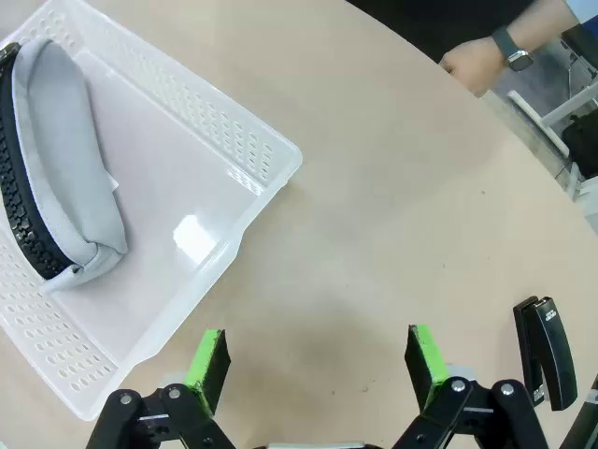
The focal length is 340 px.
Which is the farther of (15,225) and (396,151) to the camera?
(396,151)

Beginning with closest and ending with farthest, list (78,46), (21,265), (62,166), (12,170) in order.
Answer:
(12,170) < (62,166) < (21,265) < (78,46)

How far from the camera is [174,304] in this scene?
0.177 metres

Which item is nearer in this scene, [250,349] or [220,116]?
[220,116]

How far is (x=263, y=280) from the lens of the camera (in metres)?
0.257

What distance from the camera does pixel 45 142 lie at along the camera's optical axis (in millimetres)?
194

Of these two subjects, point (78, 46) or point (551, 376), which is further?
point (78, 46)

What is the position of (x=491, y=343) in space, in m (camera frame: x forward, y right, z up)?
(0.270, 0.179, -0.103)

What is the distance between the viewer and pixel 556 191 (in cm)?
30.8

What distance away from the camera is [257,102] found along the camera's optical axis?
0.921ft

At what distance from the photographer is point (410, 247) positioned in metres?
0.275

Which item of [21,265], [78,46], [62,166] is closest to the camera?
[62,166]

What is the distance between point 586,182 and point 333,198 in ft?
5.518

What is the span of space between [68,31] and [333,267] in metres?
0.339

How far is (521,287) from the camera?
11.15 inches

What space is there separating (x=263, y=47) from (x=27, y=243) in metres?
0.264

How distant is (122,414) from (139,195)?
8.07 inches

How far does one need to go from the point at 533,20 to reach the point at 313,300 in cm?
40.5

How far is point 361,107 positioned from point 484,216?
0.155m

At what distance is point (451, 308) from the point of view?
0.271 metres

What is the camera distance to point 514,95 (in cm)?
130.4

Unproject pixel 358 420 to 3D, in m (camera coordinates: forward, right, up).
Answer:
(0.247, 0.048, -0.153)

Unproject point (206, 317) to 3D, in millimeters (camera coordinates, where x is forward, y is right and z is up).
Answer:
(248, -71, -64)
